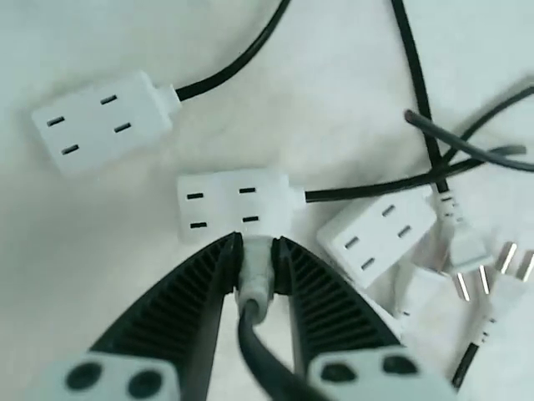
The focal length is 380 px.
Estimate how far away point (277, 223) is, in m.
0.159
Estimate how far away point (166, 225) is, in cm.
17.2
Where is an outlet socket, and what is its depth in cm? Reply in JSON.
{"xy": [229, 205], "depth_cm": 15.6}
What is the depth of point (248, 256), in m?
0.128
